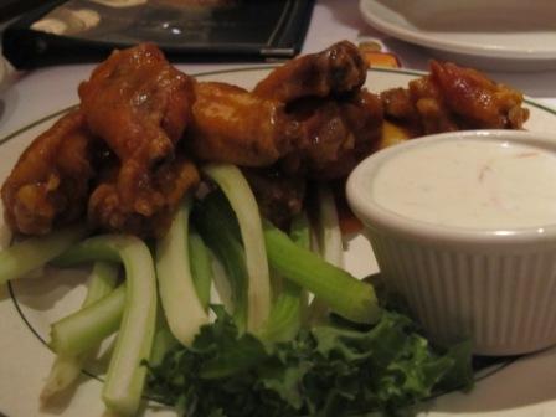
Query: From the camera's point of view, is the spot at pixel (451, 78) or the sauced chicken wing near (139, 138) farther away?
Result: The spot at pixel (451, 78)
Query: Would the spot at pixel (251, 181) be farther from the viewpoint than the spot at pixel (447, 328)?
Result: Yes
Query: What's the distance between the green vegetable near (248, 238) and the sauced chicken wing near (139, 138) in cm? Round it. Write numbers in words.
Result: Six centimetres
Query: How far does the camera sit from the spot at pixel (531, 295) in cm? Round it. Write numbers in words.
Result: Forty-two centimetres
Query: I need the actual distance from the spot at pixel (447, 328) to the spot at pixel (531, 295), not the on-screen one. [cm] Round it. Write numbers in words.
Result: Three centimetres
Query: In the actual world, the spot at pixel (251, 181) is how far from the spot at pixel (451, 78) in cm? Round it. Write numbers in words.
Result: Eleven centimetres
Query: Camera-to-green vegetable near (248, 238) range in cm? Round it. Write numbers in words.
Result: Forty-seven centimetres
